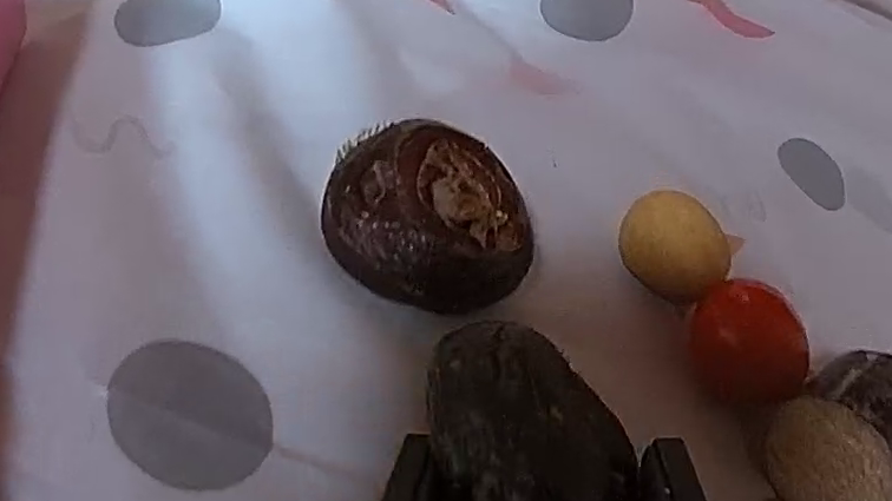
> In a mirror-image copy of this photo, is the tan ball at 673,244 to the left or right of the dark oval fruit at 424,217?
left
> If the image is revealed gradually from the bottom up, which of the tan ball or the red tomato at 745,329 appears first?
the red tomato
> If I nudge the dark oval fruit at 424,217 closer to the red tomato at 745,329, which way does it travel in the photo, left or right?
right
> If the image is revealed gradually from the bottom up, which of the tan ball or the red tomato at 745,329 appears first?
the red tomato
> If you swept your gaze across the photo from one side edge to the other, which edge, left or right, should you start from to reach the red tomato at 745,329 as early as possible?
right
